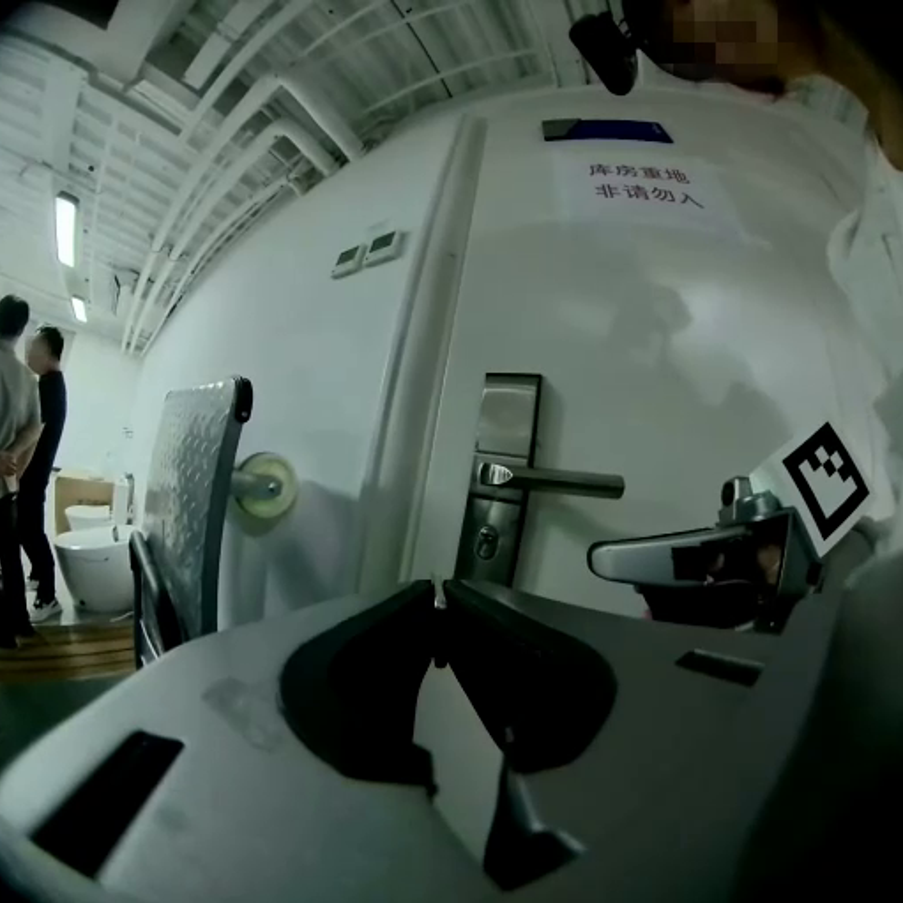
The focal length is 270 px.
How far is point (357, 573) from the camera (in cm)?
37.9
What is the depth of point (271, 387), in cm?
61.9
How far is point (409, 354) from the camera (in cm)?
40.0
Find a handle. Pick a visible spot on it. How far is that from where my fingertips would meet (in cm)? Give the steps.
Where the fingertips would meet: at (448, 573), depth ≈ 11.0 cm
Handle: at (493, 476), depth ≈ 24.7 cm
Forward = object depth - fingertip depth = 24.7 - 11.0 = 13.7 cm
Right of the fingertips ≈ 5.2 cm
Down from the fingertips ≈ -3.0 cm
Straight-line distance = √(forward² + right² + down²) = √(13.7² + 5.2² + (-3.0)²) = 15.0 cm
